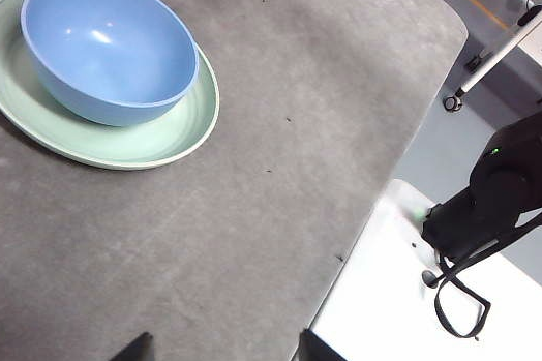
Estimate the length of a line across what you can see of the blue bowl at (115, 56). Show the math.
True span: about 13.6 cm
Opposite edges: (31, 54), (197, 54)
Apparent span = 197 - 31 = 166 px
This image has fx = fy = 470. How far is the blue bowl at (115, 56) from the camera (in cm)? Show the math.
Depth = focal length * true span / apparent span = 470 * 13.6 / 166 = 38.5 cm
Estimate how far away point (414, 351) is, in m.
0.417
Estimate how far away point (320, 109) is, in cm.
52.7
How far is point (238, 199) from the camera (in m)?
0.418
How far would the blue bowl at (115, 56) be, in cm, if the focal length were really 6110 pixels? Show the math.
Depth = focal length * true span / apparent span = 6110 * 13.6 / 166 = 500.6 cm
